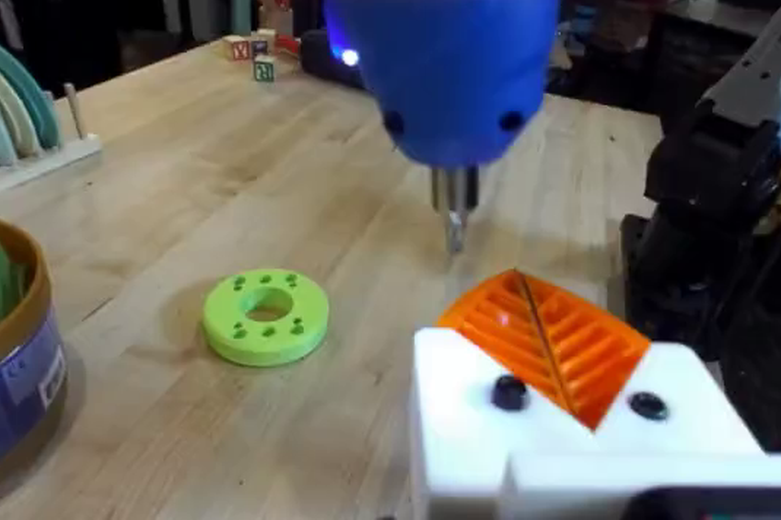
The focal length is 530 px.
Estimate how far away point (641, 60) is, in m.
1.588
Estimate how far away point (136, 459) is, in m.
0.298
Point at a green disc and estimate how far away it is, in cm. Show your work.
Position in the image: (266, 313)
Edge pixels: (203, 317), (327, 317)
Apparent size = 327 - 203 = 124 px
Actual size: about 8.5 cm
Depth = focal length * actual size / apparent size = 530 * 8.5 / 124 = 36.3 cm
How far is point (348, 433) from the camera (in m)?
0.327
